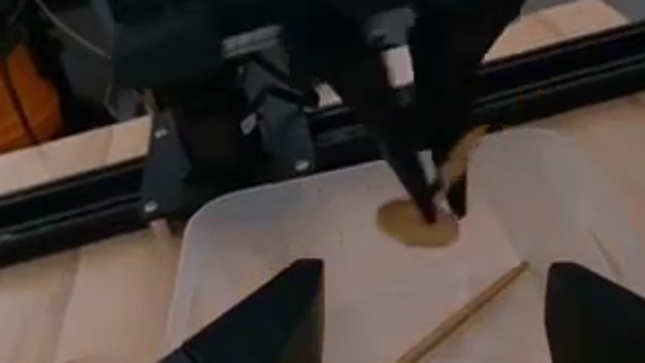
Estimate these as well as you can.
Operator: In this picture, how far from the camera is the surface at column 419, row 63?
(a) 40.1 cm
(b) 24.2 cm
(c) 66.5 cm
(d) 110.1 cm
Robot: b
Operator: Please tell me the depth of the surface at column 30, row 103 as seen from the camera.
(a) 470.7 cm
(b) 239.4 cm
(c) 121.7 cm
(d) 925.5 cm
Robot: b
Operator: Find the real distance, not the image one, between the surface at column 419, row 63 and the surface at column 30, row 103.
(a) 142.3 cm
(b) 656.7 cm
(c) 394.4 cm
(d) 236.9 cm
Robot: d
